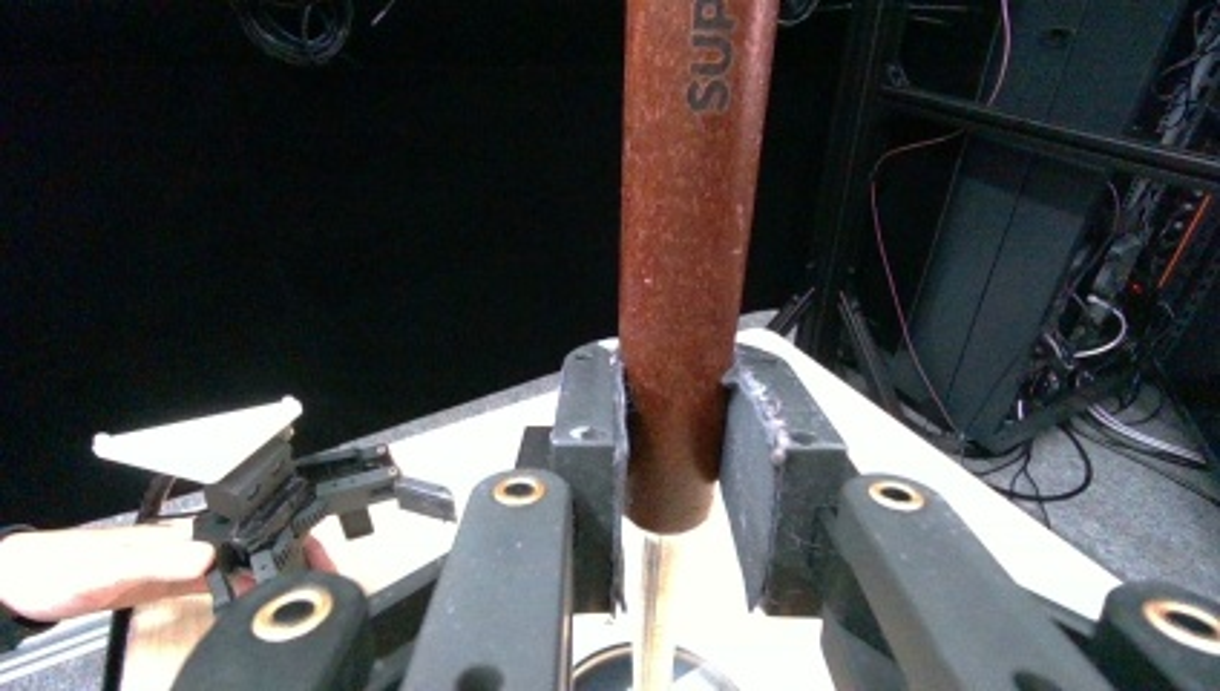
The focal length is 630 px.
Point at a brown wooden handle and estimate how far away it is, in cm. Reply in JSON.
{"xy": [700, 41], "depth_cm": 7.1}
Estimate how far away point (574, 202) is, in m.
1.04
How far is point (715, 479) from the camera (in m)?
0.10
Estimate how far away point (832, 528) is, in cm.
7.0
